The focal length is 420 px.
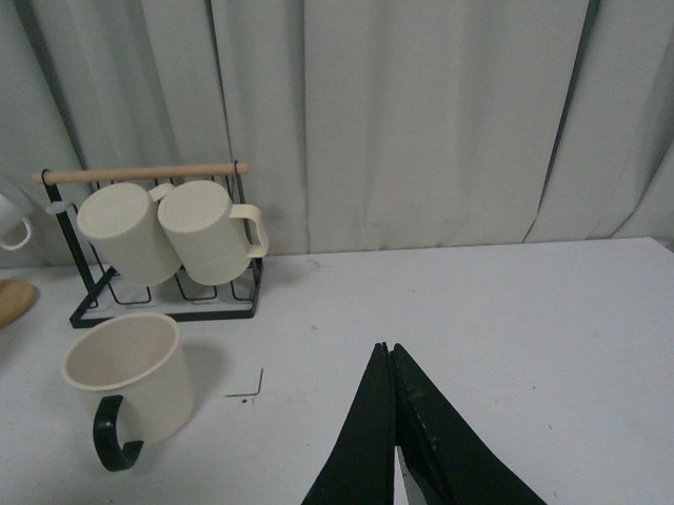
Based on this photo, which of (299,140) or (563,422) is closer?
(563,422)

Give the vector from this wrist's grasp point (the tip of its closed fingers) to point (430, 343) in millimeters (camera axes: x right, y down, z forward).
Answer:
(100, 78, 389)

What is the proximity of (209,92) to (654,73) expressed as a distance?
1.743 ft

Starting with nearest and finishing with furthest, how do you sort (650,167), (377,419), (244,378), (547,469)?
(377,419)
(547,469)
(244,378)
(650,167)

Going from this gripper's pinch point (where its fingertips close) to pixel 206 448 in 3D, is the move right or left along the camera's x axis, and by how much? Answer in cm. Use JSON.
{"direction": "left", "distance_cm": 12.5}

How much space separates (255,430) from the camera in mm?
389

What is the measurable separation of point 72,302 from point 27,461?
252mm

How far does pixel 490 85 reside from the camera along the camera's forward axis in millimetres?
508

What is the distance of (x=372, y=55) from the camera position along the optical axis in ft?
1.560

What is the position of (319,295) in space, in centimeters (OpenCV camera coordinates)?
(-2.4, 5.1, 57.3)

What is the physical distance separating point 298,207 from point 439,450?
1.764 ft

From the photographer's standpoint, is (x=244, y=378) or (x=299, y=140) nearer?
(x=244, y=378)

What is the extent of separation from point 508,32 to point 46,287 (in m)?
0.694

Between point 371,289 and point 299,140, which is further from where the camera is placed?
point 371,289

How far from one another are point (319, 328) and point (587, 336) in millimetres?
317

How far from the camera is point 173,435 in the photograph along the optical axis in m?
0.384

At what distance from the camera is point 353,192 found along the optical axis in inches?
22.88

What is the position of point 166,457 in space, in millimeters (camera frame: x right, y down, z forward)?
(-150, 176, 366)

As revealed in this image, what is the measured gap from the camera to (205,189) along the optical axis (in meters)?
0.449

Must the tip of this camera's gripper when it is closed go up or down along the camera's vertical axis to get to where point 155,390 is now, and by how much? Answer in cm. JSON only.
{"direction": "down", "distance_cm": 8.7}

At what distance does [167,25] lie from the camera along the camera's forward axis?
439mm

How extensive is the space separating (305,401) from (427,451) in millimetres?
372

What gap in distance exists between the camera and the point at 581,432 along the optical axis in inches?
14.89

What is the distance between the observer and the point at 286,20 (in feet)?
1.478

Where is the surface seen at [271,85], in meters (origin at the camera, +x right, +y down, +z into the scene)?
(-0.077, -0.199, 0.484)

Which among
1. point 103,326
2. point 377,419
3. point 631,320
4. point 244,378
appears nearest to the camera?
point 377,419

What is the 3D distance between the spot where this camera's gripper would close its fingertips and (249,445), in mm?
324
